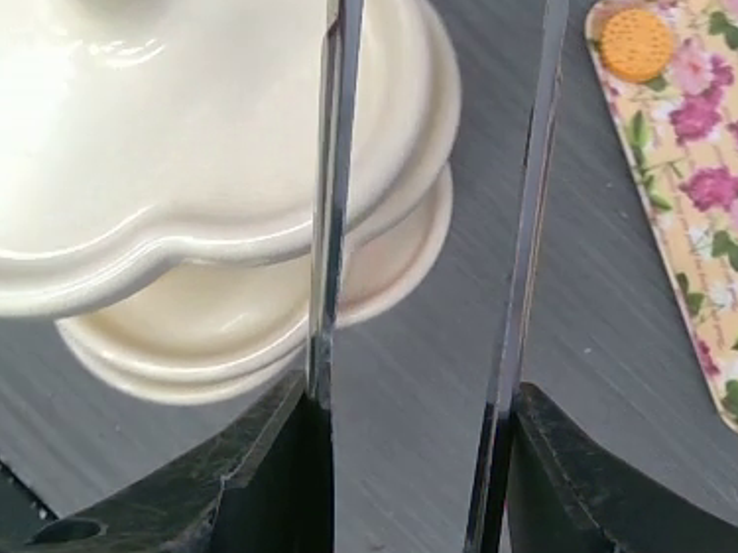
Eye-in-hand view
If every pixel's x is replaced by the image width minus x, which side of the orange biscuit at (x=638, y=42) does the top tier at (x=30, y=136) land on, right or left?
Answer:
Right.
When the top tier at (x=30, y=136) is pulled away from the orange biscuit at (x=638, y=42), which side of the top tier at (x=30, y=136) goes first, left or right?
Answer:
Left.
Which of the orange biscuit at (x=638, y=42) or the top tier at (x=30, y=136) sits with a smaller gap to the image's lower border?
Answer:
The top tier.
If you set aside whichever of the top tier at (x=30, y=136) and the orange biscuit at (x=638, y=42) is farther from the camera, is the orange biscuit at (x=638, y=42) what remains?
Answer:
No.
